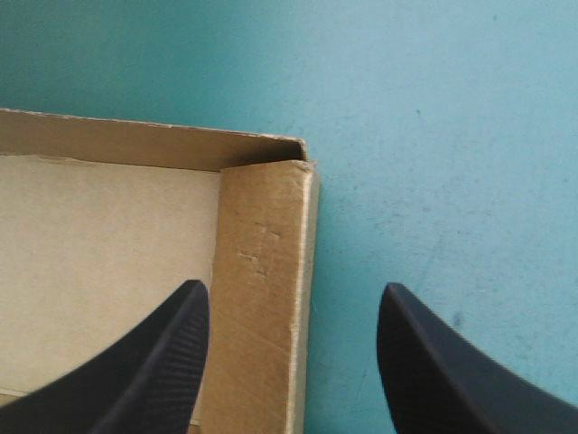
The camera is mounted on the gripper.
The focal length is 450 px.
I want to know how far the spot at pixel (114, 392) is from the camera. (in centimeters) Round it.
7 centimeters
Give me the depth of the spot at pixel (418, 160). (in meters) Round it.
0.31 meters
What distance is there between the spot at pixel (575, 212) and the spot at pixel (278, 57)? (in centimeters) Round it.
23 centimeters
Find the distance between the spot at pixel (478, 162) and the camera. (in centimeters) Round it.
31 centimeters
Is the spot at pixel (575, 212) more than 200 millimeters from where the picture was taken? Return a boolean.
true
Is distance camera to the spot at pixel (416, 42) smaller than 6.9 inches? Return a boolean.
false
